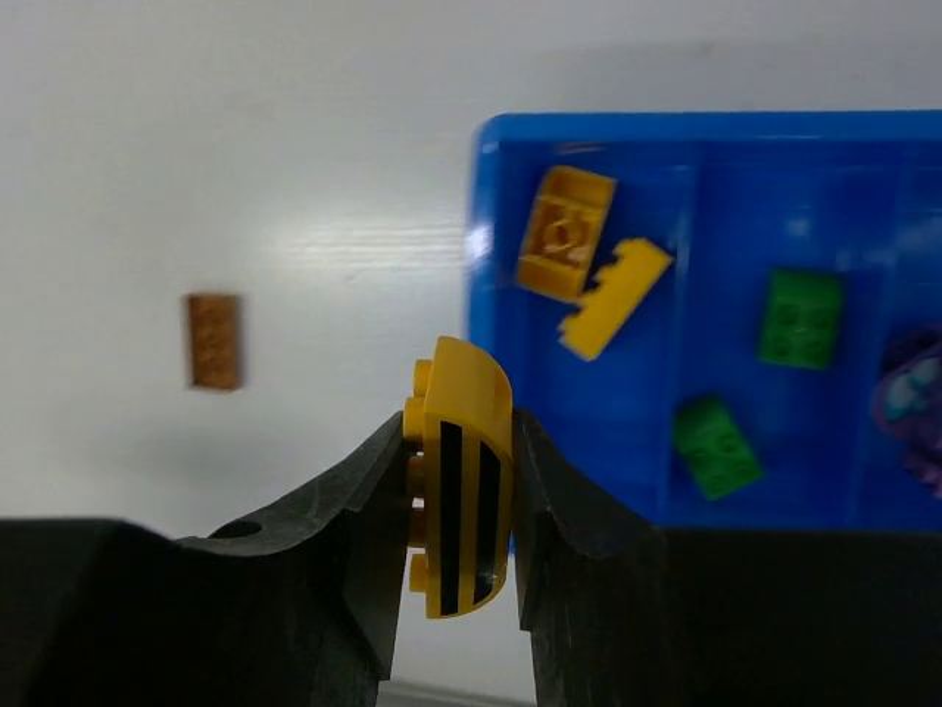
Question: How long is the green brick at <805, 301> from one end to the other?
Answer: 5 cm

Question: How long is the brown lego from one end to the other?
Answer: 6 cm

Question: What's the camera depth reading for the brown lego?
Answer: 38 cm

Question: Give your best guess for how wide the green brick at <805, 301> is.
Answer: 3 cm

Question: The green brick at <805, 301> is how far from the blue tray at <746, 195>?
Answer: 6 cm

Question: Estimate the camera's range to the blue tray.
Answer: 29 cm

